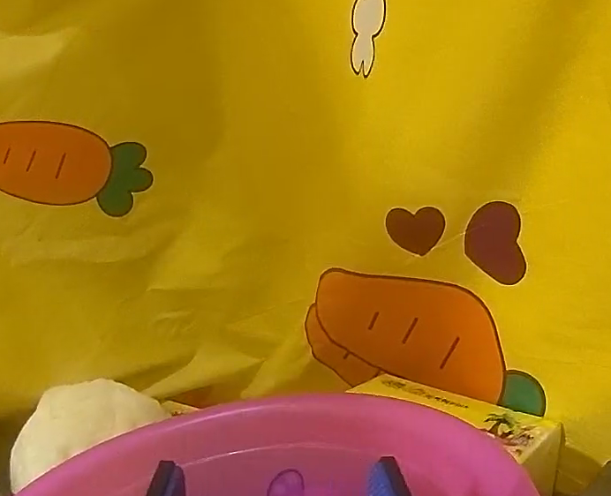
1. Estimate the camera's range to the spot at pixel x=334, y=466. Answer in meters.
Close to 0.272m.
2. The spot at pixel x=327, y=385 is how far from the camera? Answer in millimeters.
That's 436mm.
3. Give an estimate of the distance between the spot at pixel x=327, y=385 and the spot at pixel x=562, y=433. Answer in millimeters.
Best guess: 200mm.
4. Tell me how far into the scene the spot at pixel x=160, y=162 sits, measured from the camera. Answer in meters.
Close to 0.476m.
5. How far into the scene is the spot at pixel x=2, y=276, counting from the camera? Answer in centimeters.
Depth: 43.3cm.
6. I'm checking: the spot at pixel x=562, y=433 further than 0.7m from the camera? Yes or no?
no
